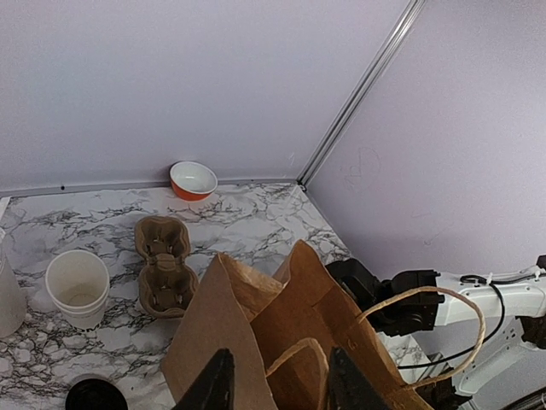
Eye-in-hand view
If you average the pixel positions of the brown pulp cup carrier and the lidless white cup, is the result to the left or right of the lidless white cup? Right.
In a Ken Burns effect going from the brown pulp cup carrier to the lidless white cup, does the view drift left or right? Left.
